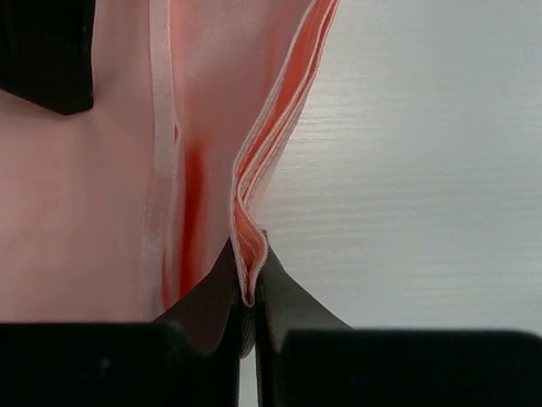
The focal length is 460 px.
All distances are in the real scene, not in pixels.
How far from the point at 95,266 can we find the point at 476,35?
188mm

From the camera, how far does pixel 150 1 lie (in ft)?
0.566

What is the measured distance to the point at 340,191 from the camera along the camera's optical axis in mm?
199

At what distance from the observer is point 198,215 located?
0.586 feet

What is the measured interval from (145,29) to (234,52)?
0.035 meters

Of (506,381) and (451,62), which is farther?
(451,62)

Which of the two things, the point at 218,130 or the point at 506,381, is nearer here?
the point at 506,381

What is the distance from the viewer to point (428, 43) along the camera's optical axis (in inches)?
7.66

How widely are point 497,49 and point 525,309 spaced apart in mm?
121

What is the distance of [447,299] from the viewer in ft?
0.699

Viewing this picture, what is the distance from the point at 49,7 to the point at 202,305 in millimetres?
96

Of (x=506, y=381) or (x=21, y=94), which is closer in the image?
(x=506, y=381)

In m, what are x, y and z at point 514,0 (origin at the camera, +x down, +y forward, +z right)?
(-0.088, 0.197, 0.105)

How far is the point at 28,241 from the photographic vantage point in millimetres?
182

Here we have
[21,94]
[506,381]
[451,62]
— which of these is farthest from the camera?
[451,62]

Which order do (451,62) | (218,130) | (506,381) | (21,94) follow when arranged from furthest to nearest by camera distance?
(451,62)
(218,130)
(21,94)
(506,381)

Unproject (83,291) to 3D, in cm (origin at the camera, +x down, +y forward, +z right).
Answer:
(3.6, 18.4, -7.7)

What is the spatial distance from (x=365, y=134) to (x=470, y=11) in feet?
0.227

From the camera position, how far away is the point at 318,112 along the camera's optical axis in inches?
7.60

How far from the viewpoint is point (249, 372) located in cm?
10.4

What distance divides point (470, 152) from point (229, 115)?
10.9cm

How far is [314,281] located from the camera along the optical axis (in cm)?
20.4

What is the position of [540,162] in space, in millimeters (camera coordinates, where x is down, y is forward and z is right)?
(-19, 209, 122)
